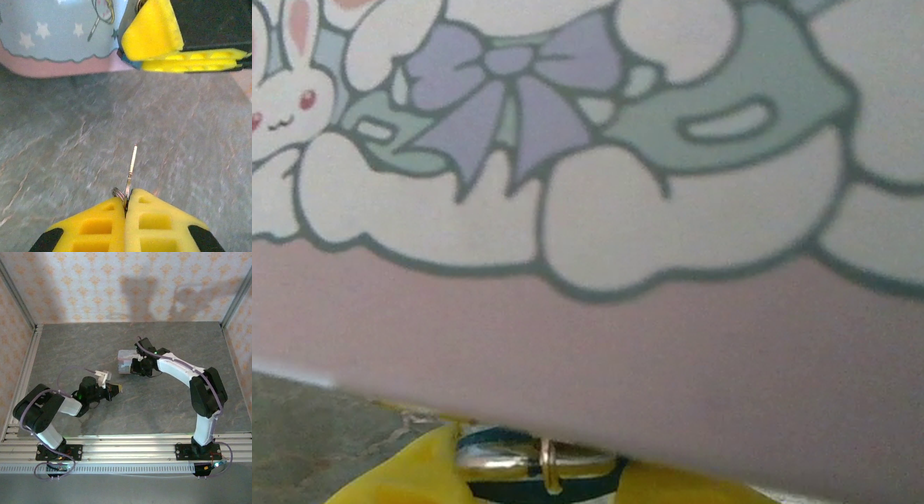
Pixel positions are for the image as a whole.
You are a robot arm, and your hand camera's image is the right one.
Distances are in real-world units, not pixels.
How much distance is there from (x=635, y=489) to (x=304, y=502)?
231 mm

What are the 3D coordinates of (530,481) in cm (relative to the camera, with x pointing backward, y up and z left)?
(-7.3, -3.1, 0.8)

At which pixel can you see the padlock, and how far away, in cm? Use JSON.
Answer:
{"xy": [523, 461], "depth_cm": 7.5}

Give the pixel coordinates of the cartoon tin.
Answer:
(693, 350)

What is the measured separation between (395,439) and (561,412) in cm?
17.9

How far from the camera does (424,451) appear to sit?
0.082 meters

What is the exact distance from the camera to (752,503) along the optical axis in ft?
0.228

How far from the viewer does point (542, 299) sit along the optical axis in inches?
2.46

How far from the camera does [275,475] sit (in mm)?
245

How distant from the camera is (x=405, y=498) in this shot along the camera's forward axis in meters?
0.068

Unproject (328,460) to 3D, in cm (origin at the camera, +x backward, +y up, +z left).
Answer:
(-23.0, -9.1, 11.3)

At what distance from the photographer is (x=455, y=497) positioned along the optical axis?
7.0 cm

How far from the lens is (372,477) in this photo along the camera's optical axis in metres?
0.073

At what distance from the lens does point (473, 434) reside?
0.081 m
